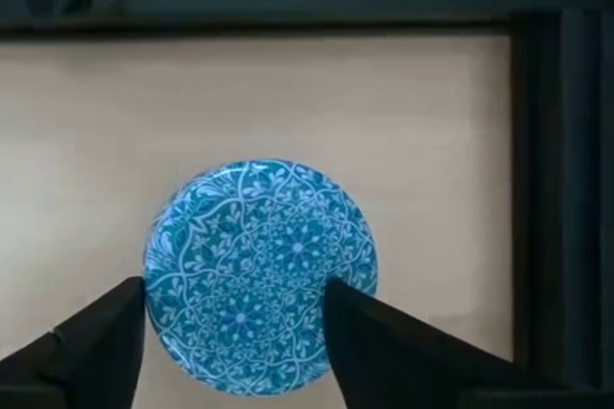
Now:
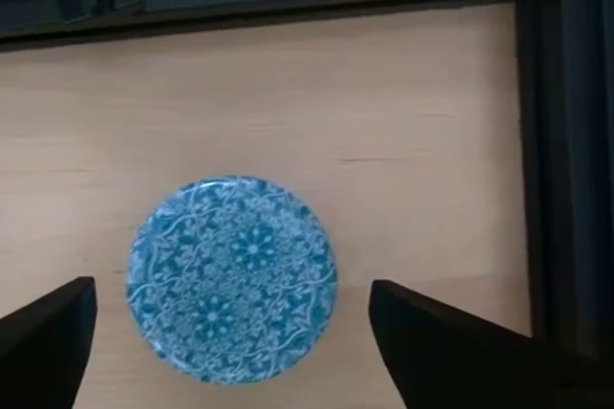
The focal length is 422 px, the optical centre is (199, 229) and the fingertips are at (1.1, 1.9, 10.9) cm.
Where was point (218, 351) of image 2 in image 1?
[241, 357]
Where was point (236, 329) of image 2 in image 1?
[264, 334]
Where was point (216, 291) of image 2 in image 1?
[249, 289]
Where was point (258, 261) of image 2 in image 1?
[301, 262]
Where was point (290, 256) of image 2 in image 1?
[335, 260]
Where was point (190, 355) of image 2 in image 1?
[210, 359]
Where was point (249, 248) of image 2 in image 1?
[294, 246]
